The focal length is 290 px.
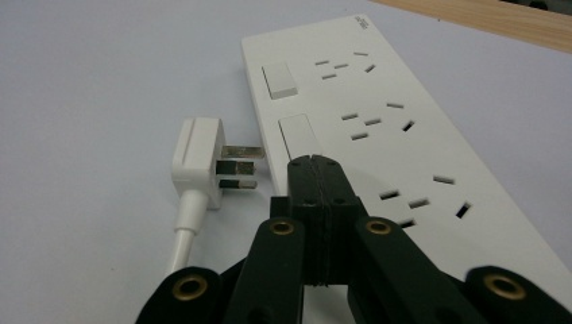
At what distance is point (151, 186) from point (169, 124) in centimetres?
4.6

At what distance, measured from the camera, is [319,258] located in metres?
0.078

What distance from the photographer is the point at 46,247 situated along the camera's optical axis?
0.465ft

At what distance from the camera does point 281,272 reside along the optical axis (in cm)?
5.7

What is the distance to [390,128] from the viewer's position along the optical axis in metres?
0.134

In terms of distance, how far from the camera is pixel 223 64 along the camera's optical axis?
218mm

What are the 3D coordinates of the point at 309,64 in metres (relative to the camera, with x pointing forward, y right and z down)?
(0.168, 0.014, -0.056)

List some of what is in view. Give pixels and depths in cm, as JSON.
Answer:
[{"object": "white power strip", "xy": [397, 127], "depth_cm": 13.5}, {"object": "loose plug", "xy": [203, 162], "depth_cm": 12.3}]

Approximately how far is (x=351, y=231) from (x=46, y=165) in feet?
0.616

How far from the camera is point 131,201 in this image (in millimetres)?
153

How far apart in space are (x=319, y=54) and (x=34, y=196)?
17.8 cm

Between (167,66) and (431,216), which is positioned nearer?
(431,216)

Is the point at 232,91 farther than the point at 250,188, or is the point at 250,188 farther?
the point at 232,91

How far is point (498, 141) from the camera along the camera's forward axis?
0.518 ft

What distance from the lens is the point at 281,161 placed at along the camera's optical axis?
0.130 m

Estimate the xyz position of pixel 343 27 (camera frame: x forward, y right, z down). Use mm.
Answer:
(185, 37, -85)

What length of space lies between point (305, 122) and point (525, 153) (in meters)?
0.118
